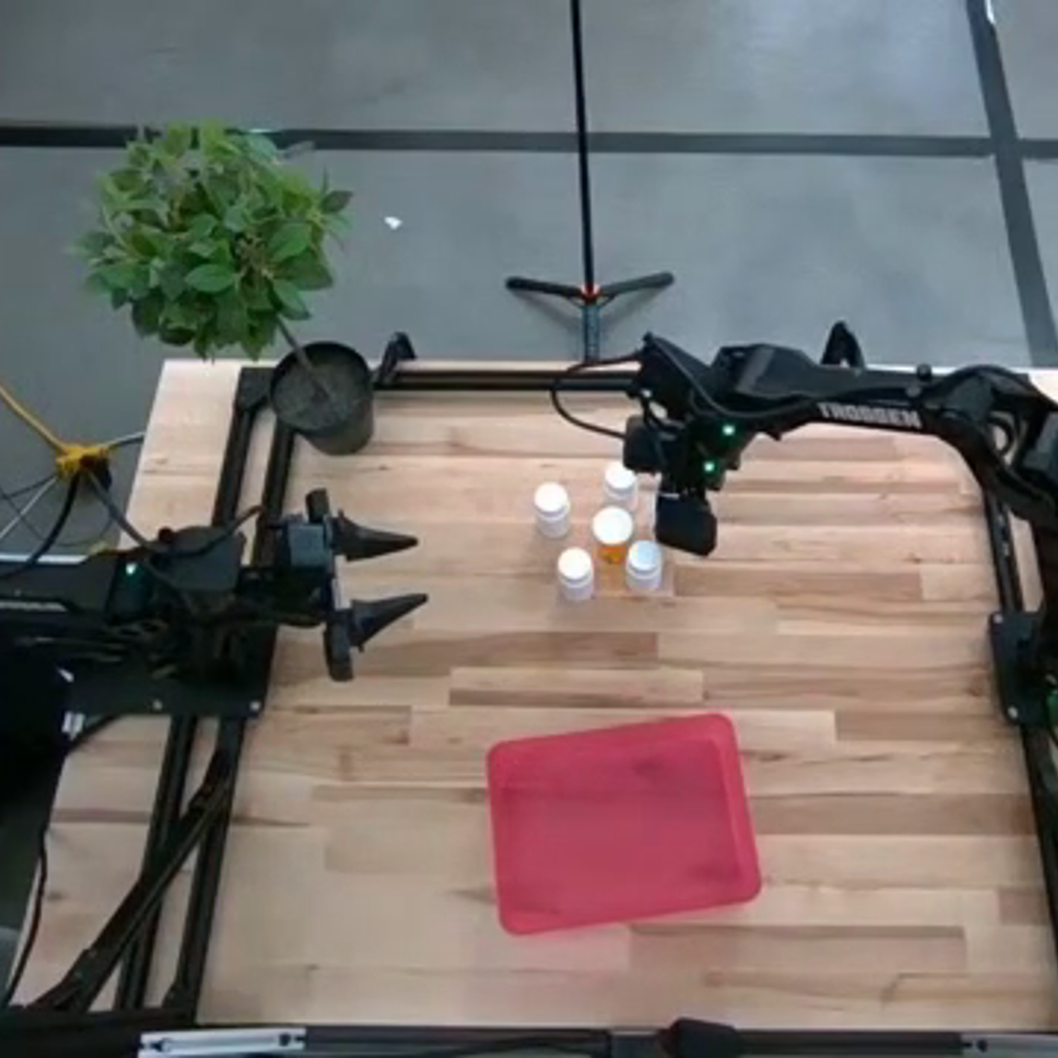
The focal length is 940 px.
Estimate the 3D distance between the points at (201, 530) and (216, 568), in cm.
3.7
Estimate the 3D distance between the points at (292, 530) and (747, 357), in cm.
43.0
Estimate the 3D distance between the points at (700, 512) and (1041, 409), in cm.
33.4
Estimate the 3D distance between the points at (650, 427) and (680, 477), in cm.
6.0
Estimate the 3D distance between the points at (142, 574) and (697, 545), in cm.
51.4
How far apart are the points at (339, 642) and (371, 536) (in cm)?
12.0
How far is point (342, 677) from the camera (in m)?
0.841
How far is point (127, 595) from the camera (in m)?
0.811
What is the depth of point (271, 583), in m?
0.840
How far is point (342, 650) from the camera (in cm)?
81.9
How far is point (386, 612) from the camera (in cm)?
86.3
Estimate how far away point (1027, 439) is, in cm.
74.2
